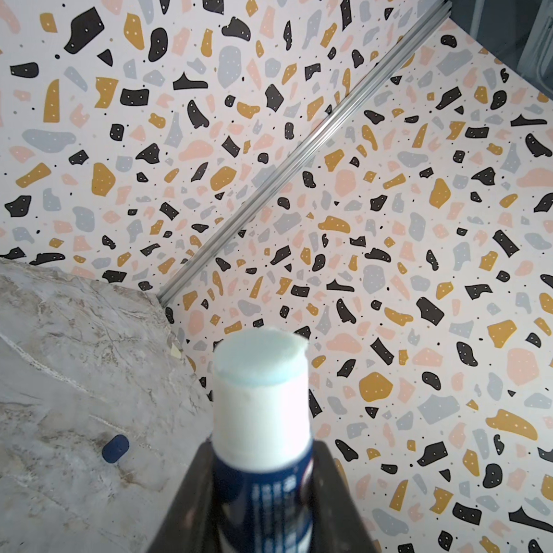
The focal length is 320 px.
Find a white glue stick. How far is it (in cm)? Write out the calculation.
Location: (260, 439)
Endpoints: (212, 441), (311, 440)
Size in the image = sqrt((311 - 212)**2 + (441 - 440)**2) = 99 px
True size ~ 2.3 cm
Distance = focal length * true size / size in the image = 320 * 2.3 / 99 = 7.4 cm
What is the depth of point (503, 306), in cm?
62.4
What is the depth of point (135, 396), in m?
0.552
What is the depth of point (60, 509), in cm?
35.4
